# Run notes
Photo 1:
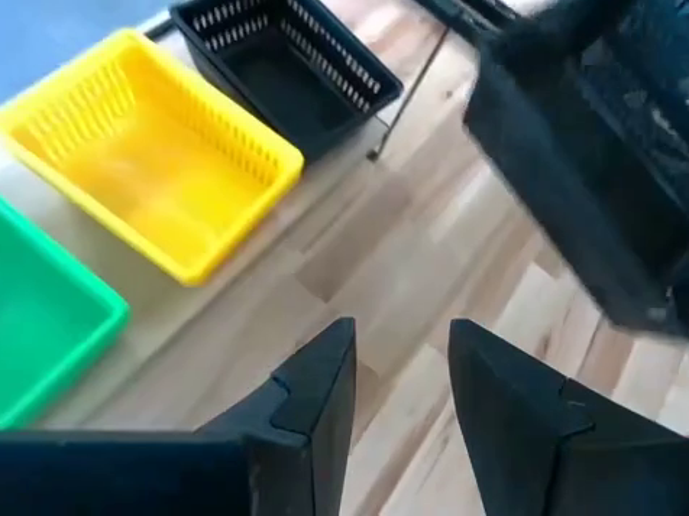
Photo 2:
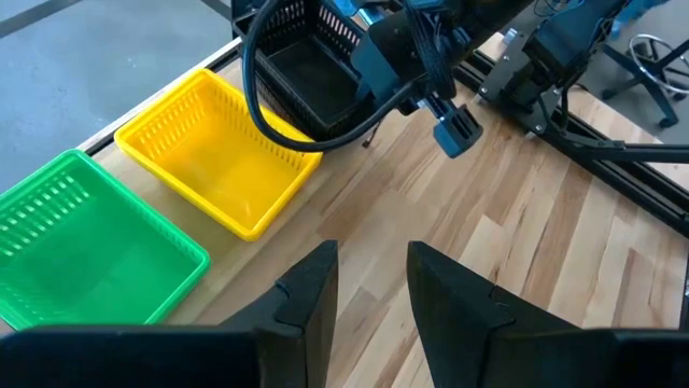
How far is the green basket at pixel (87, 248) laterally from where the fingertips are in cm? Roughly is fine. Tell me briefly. Something like 25 cm left.
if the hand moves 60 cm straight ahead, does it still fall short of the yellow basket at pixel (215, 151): No
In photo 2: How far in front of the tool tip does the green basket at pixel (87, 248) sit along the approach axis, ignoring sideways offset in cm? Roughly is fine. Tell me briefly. 19 cm forward.
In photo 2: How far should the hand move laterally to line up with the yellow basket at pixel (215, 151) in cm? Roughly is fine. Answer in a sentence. It comes to 16 cm left.
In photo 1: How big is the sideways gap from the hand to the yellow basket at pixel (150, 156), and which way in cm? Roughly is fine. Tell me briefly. 18 cm left or so.
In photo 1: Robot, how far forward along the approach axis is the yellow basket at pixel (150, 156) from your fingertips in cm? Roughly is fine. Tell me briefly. About 26 cm, forward only.
